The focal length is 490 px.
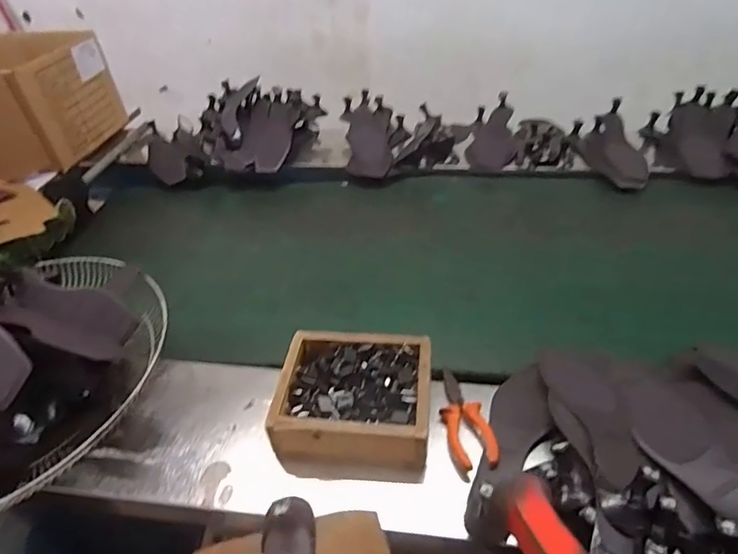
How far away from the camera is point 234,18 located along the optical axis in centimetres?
185.7

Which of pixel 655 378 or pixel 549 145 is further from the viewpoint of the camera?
pixel 549 145

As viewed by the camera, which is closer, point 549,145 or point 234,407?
point 234,407

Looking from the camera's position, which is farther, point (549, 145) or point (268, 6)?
point (268, 6)

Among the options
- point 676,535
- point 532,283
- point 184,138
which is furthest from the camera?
point 184,138

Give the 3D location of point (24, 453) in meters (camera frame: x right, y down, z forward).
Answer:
(-0.404, 0.207, 0.577)

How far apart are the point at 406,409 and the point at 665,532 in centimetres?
27.7

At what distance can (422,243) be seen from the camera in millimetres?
914

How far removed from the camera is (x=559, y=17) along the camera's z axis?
1.716 meters

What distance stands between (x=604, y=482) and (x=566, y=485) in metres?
0.036

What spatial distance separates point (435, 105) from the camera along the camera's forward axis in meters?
1.951

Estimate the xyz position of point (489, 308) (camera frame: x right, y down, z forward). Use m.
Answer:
(0.190, 0.050, 0.776)

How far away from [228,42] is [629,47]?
147.6 cm

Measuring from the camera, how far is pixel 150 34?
189.2 cm

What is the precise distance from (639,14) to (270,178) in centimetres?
143.4

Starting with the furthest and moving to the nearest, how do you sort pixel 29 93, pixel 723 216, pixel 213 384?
1. pixel 29 93
2. pixel 723 216
3. pixel 213 384

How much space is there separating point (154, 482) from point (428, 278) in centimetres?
50.7

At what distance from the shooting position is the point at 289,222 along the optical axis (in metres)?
1.030

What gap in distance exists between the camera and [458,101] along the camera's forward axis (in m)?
1.937

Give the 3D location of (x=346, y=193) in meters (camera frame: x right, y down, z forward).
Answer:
(-0.048, -0.180, 1.065)

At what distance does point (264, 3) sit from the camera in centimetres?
182.1

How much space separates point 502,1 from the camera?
1.738 meters

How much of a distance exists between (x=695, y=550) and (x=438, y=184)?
749 millimetres
